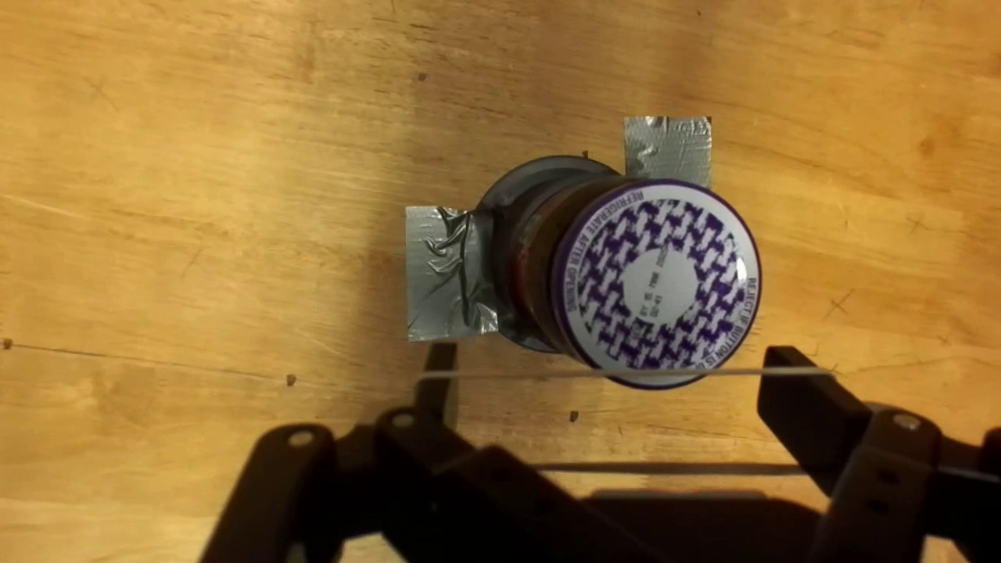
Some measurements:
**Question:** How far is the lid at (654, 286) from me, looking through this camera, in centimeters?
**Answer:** Approximately 17.3 centimeters.

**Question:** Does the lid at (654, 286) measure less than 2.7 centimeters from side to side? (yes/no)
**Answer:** No

